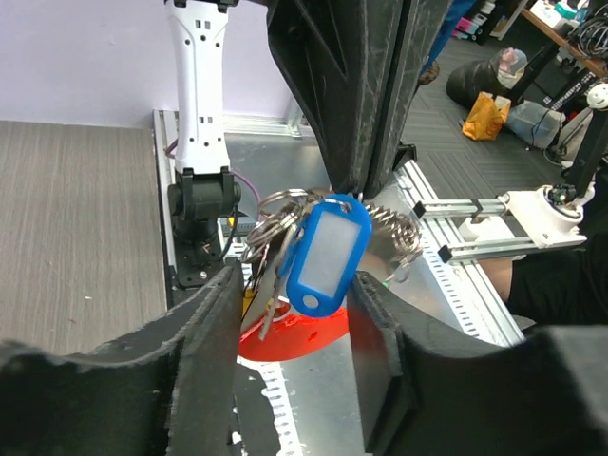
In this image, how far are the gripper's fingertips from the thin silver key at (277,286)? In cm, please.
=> 1.3
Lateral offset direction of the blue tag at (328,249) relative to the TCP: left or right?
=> right
